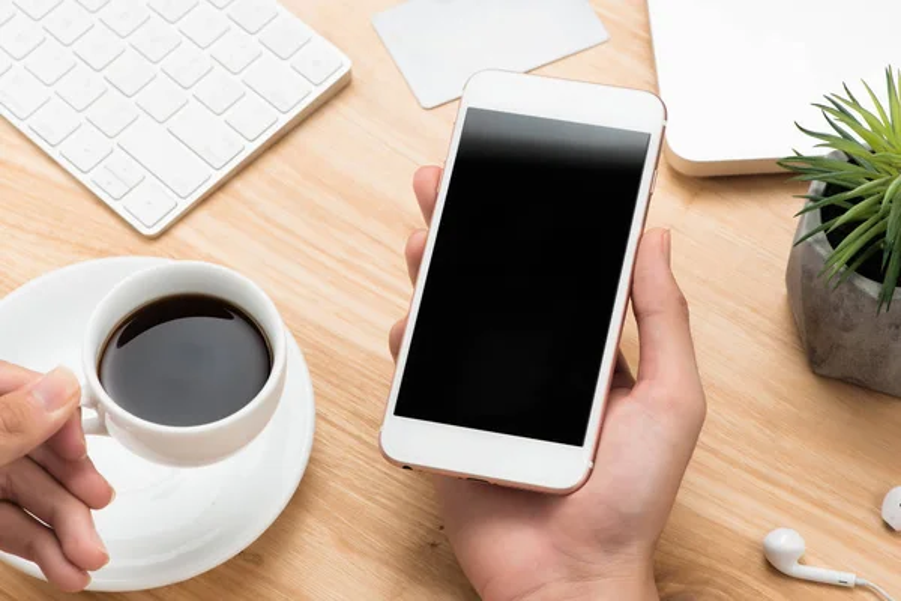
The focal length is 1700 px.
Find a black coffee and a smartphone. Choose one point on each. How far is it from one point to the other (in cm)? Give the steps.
Black coffee: at (185, 361), depth ≈ 59.9 cm
Smartphone: at (524, 281), depth ≈ 60.0 cm
Gap across the image ≈ 12.3 cm
Depth gap = 60.0 - 59.9 = 0.1 cm
Distance = √(gap across the image² + depth gap²) = √(12.3² + 0.1²) = 12.3 cm
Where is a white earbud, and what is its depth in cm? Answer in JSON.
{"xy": [790, 556], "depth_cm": 60.6}
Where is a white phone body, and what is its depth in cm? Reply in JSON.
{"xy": [506, 446], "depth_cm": 58.0}
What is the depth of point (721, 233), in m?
0.668
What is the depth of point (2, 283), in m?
0.663
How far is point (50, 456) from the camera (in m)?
0.591
